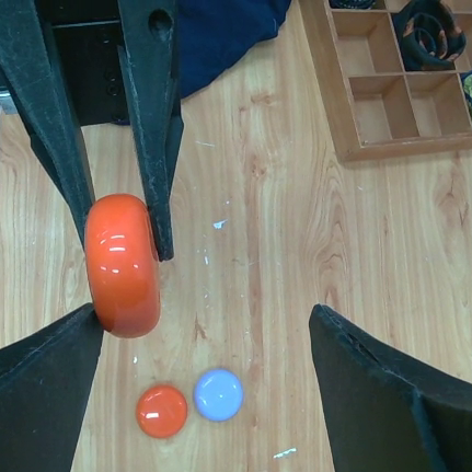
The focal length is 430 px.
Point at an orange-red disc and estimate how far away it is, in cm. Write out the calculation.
Pixel: (163, 410)
Endpoints: (143, 430), (180, 393)
Size in pixels = sqrt((180 - 143)^2 + (430 - 393)^2) = 52 px
True size ≈ 4.7 cm
Depth = focal length * true size / size in pixels = 430 * 4.7 / 52 = 38.9 cm
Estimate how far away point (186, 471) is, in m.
0.418
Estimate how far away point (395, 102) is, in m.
0.535
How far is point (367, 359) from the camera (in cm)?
9.6
